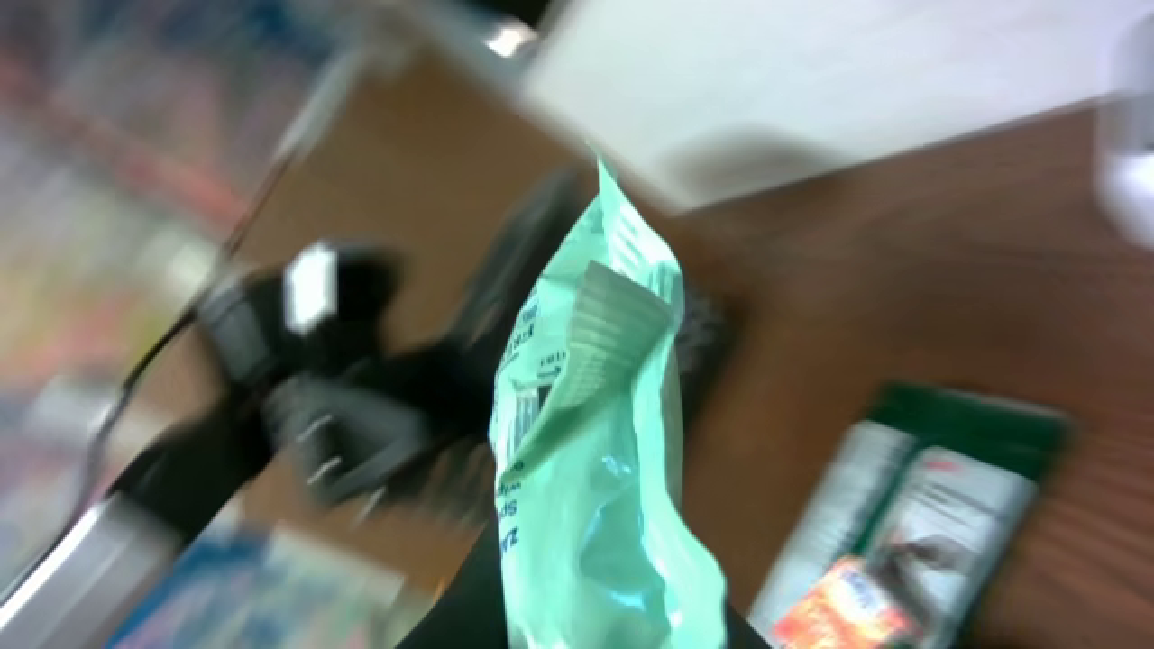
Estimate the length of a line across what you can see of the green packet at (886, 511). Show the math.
Real size ≈ 13.1 cm
Edges: (825, 477), (992, 570)
Size in pixels = √((992 - 825)² + (570 - 477)²) = 191 px
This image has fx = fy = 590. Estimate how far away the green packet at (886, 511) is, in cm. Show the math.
Depth = focal length × real size / size in pixels = 590 × 13.1 / 191 = 40.5 cm
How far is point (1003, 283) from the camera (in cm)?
42.0
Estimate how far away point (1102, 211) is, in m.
0.384
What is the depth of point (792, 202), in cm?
74.3
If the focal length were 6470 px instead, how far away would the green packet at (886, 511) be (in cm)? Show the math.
Depth = focal length × real size / size in pixels = 6470 × 13.1 / 191 = 443.8 cm
